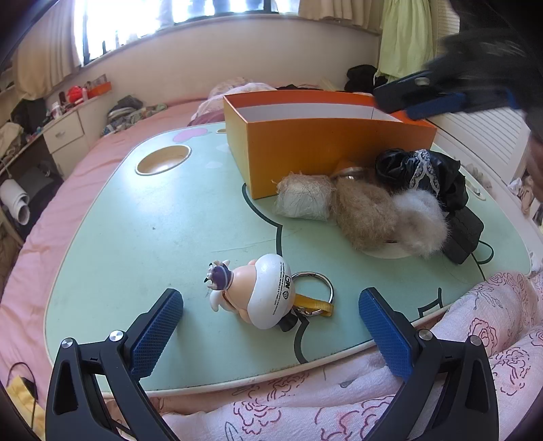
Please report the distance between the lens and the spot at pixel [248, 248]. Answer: approx. 14.0 cm
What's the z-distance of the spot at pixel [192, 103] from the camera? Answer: approx. 103.6 cm
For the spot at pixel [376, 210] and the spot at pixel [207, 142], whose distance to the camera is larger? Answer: the spot at pixel [207, 142]
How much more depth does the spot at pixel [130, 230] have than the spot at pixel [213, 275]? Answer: approx. 6.5 cm
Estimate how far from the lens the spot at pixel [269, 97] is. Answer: approx. 22.7 cm
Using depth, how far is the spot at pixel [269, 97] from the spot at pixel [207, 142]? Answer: approx. 10.2 cm
